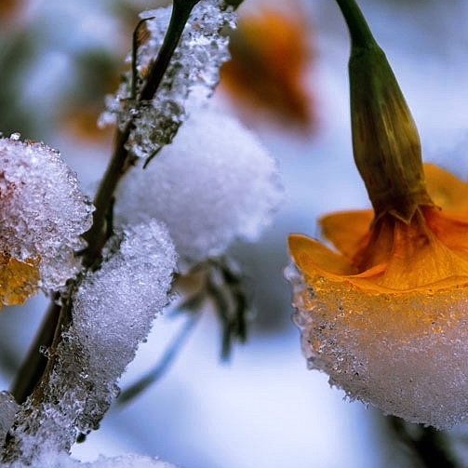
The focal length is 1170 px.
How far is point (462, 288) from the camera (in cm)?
12.3
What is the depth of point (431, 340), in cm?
12.1
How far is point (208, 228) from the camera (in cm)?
14.8
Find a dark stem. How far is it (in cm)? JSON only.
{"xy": [98, 220], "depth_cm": 13.1}
